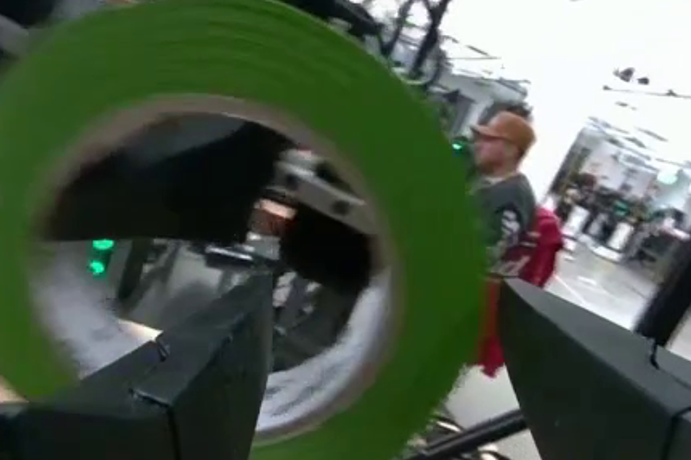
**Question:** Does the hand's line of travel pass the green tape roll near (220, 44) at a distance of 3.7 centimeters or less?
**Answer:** nope

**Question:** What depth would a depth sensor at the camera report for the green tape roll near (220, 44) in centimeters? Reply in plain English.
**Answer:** Judging by eye, the green tape roll near (220, 44) is 9.3 centimeters from the camera.

